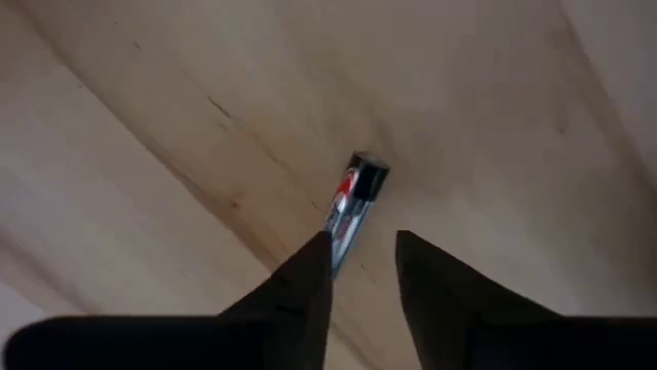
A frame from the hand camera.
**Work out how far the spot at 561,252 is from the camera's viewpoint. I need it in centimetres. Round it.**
Somewhere near 13 centimetres.

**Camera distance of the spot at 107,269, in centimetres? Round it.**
The depth is 14 centimetres.

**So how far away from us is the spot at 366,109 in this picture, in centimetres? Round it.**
Looks like 12 centimetres.

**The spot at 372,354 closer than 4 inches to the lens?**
No

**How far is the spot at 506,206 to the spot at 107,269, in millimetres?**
Just about 165 millimetres.

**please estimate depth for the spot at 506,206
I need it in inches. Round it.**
The camera is 5 inches from the spot at 506,206.

